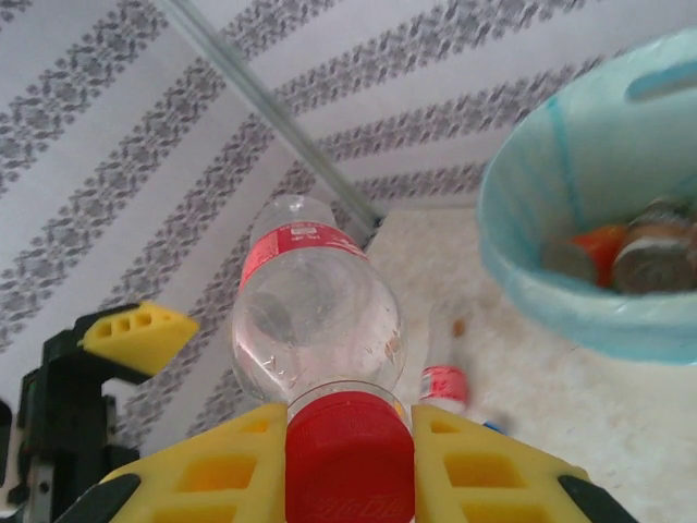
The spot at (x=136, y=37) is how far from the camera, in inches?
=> 28.2 in.
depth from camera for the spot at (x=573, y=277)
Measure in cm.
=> 40.6 cm.
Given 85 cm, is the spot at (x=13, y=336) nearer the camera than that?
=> Yes.
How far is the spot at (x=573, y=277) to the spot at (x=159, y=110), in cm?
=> 70.4 cm.
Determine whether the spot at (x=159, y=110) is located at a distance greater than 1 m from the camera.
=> No.
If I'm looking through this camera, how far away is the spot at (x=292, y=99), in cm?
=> 83.9 cm.
